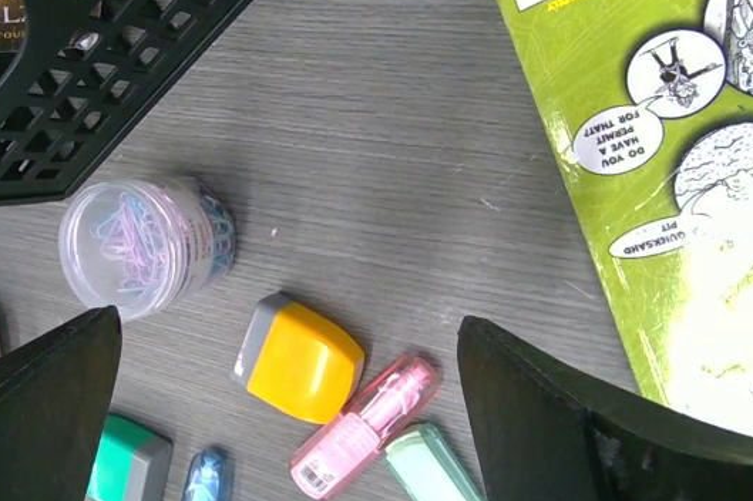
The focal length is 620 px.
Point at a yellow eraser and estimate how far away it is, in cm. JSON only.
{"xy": [299, 365], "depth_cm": 26.4}
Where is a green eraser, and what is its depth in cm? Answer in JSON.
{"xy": [131, 464], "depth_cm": 31.3}
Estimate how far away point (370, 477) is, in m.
0.285
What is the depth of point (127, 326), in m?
0.329
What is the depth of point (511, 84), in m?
0.235
